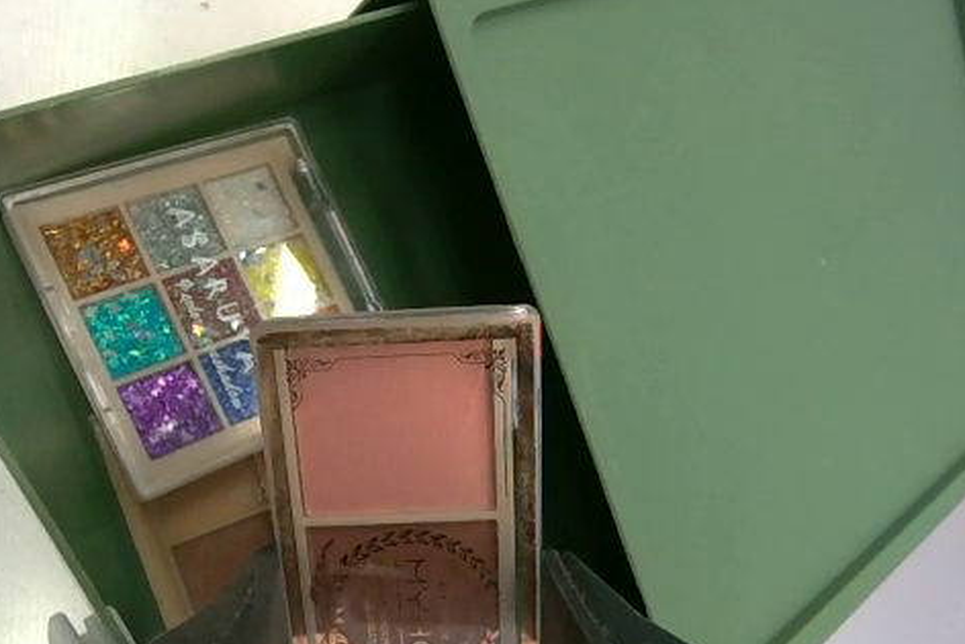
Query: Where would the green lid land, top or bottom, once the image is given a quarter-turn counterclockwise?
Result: top
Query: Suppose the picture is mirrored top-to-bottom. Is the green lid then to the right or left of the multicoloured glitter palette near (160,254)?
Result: right
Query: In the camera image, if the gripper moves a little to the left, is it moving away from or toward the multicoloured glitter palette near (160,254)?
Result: toward
